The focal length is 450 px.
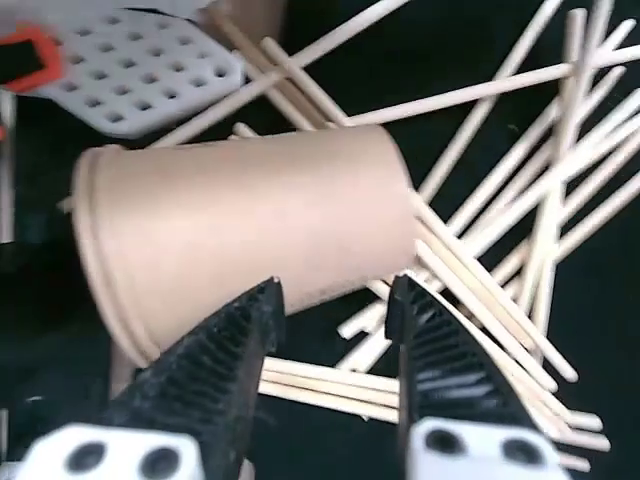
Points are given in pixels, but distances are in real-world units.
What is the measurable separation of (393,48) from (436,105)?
32 mm

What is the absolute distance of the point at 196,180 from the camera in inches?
5.12

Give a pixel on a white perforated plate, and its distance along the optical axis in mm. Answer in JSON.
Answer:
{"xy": [151, 69], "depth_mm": 163}

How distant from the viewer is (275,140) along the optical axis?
0.477 feet

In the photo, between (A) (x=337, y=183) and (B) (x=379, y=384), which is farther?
(B) (x=379, y=384)

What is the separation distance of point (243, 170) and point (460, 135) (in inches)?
4.47

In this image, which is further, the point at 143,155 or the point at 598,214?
the point at 598,214

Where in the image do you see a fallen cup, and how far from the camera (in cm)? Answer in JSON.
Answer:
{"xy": [240, 220], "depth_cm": 12.9}

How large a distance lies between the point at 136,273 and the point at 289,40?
0.12 metres

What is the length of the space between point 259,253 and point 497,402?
7.2 cm

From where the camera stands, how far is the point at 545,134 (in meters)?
0.21

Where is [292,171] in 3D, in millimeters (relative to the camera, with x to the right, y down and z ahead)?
(-6, -19, 135)

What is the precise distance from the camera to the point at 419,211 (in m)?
0.20

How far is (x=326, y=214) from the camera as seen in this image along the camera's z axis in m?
0.13

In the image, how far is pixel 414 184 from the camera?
202 mm

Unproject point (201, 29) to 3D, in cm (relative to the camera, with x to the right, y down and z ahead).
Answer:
(-4.5, -8.2, 18.2)

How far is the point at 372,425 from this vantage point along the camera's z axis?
0.21 metres

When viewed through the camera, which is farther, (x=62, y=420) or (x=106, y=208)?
(x=62, y=420)

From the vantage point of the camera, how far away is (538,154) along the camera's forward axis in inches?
8.29
